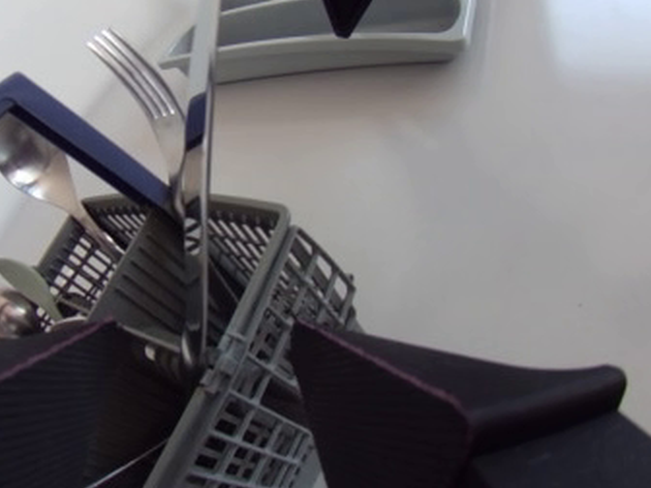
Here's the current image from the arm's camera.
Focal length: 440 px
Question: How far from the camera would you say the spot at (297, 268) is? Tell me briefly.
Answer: From the viewpoint of this photo, the spot at (297, 268) is 16.5 centimeters away.

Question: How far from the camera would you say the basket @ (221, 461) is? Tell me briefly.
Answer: From the viewpoint of this photo, the basket @ (221, 461) is 13.3 centimeters away.

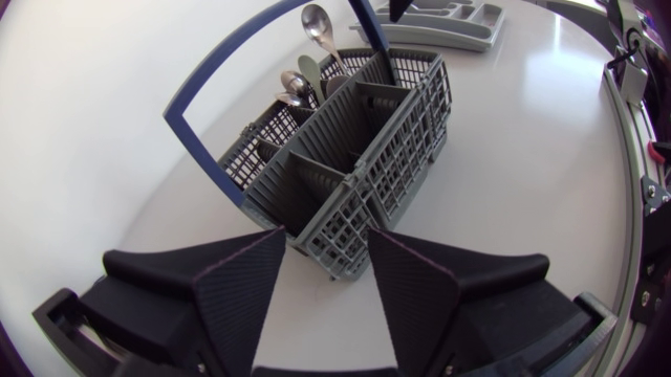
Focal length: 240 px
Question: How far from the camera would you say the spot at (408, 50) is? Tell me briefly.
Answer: From the viewpoint of this photo, the spot at (408, 50) is 22.4 centimeters away.

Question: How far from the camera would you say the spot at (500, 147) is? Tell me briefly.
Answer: From the viewpoint of this photo, the spot at (500, 147) is 23.2 centimeters away.

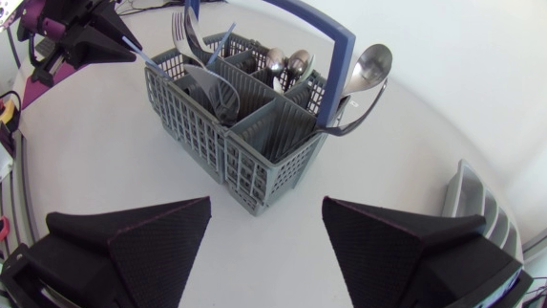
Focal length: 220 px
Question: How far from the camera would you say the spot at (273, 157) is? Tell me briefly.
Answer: From the viewpoint of this photo, the spot at (273, 157) is 26.2 centimeters away.

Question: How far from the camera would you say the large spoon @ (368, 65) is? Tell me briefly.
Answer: From the viewpoint of this photo, the large spoon @ (368, 65) is 21.4 centimeters away.

